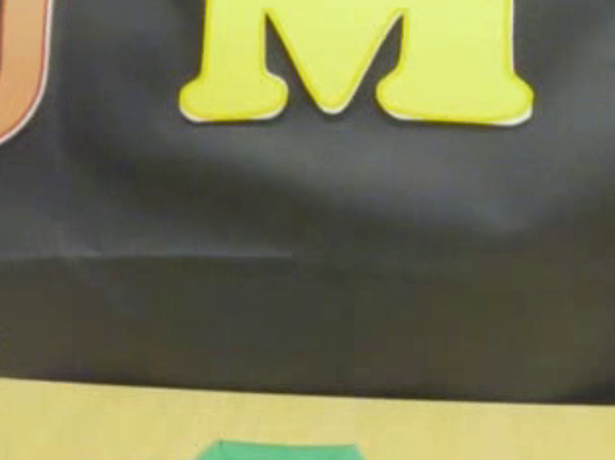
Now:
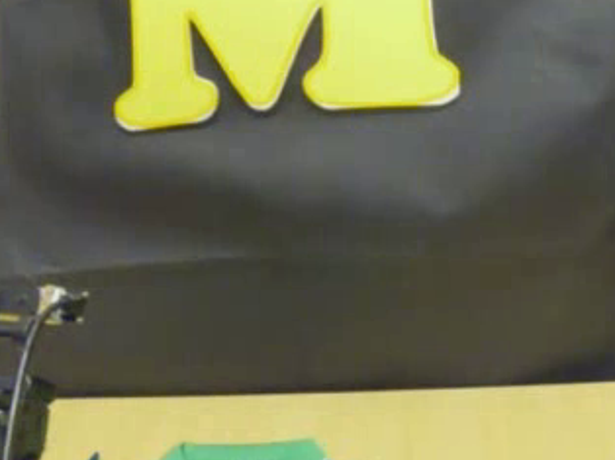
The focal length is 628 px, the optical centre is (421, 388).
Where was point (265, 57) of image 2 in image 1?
[340, 60]
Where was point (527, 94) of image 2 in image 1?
[595, 122]
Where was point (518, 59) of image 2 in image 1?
[589, 86]
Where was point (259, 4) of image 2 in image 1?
[339, 6]
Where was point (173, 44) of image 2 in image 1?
[246, 37]
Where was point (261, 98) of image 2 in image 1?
[332, 101]
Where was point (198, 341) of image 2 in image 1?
[241, 338]
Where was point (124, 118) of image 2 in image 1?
[187, 108]
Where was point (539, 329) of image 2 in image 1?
[580, 351]
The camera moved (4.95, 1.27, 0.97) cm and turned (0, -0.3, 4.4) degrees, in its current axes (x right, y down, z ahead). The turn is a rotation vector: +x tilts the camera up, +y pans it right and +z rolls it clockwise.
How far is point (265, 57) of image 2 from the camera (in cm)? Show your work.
Match in image 1: (340, 60)
Lens distortion: too large to triangulate
Depth ≈ 52.5 cm
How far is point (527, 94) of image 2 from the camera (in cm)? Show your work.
Match in image 1: (595, 122)
Lens distortion: too large to triangulate
Depth ≈ 54.9 cm
